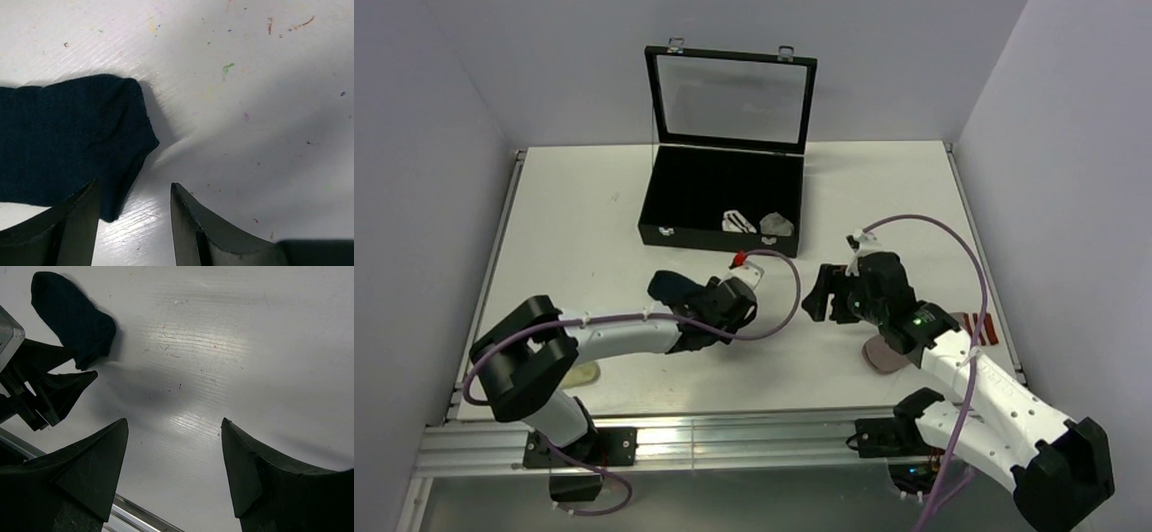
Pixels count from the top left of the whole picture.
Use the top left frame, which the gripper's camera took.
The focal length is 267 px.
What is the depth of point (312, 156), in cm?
15.3
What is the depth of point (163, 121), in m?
0.168
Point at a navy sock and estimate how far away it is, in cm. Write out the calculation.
Location: (31, 137)
Endpoints: (44, 87), (44, 205)
Size in the image = 205 - 87 = 118 px
Real size ≈ 8.0 cm
Depth = focal length × real size / size in the image = 267 × 8.0 / 118 = 18.1 cm
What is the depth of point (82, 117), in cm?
16.8
